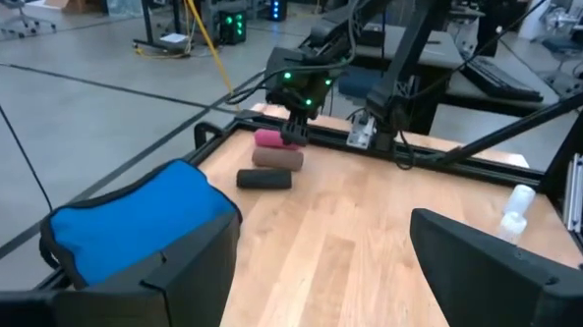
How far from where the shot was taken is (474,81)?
1093 mm

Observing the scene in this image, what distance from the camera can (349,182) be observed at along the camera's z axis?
673mm

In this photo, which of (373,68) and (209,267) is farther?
(373,68)

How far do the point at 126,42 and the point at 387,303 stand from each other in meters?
5.337

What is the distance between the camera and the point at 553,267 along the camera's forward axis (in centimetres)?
6.3

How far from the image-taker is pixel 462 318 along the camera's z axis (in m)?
0.079

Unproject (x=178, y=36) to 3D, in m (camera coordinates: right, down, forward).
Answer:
(-1.577, -1.768, 4.442)

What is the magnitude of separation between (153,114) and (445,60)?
2484 millimetres

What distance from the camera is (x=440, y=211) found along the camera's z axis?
609 mm

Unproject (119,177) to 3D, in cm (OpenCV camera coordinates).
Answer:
(-110.0, 8.8, 203.9)

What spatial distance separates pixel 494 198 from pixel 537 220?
0.270 ft

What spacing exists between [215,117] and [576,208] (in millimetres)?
2633

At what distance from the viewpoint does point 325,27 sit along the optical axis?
554 millimetres

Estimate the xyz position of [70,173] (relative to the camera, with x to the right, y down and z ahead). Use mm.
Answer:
(-1412, 63, 2035)

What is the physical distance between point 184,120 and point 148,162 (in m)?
0.675

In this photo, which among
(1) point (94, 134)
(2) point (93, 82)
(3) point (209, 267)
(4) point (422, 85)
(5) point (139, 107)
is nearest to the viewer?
(3) point (209, 267)

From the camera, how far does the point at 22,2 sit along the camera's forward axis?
15.140 ft

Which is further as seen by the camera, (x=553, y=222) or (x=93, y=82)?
(x=93, y=82)

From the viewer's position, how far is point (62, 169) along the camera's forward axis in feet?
6.785

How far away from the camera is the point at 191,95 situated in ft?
10.570

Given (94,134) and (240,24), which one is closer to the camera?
(94,134)

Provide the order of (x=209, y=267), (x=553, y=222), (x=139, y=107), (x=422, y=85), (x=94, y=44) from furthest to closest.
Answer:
(x=94, y=44) > (x=139, y=107) > (x=422, y=85) > (x=553, y=222) > (x=209, y=267)

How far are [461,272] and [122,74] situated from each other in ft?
13.629
